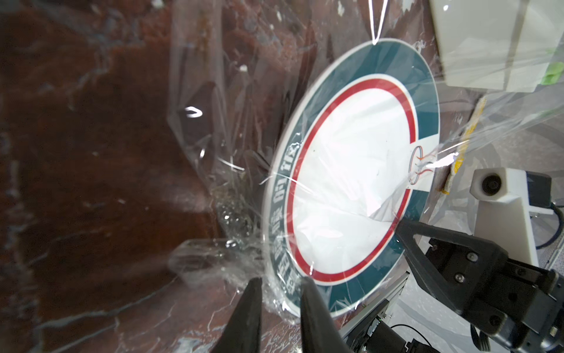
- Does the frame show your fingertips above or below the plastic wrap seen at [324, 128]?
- below
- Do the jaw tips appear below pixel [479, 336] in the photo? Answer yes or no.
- no
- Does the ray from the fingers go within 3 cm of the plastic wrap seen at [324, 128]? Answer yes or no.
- no
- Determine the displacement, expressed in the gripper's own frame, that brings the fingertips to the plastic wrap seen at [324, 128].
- right 2.4 cm / up 6.0 cm / forward 4.9 cm
